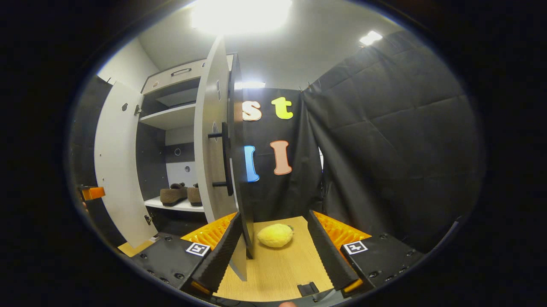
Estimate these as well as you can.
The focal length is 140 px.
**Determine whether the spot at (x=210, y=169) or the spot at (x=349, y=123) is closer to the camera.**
The spot at (x=210, y=169).

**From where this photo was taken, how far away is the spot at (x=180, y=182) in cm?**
68.8 centimetres.

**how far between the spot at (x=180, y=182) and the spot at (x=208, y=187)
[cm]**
68.8 centimetres.

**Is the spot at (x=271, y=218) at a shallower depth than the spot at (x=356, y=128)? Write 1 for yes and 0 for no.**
0

